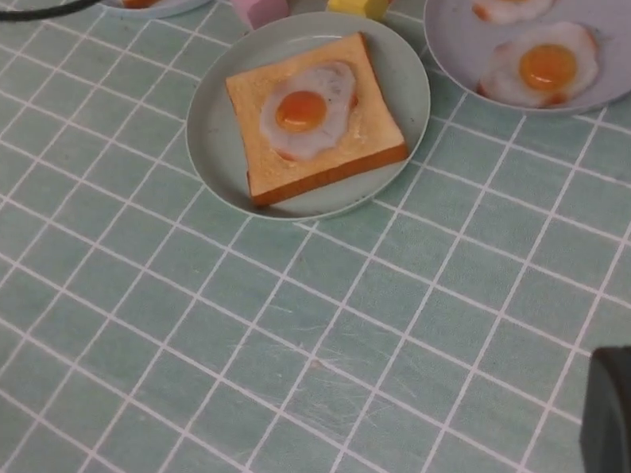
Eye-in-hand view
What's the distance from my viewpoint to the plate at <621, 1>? Approximately 0.551 m.
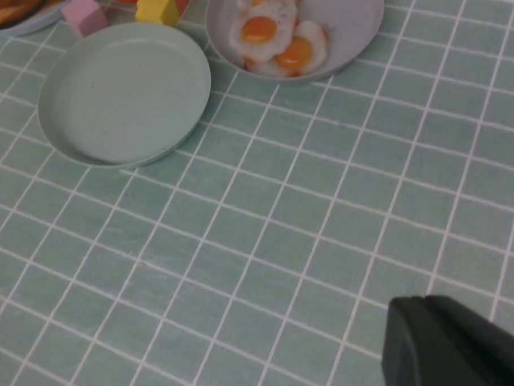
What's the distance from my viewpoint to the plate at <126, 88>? Approximately 0.560 m.
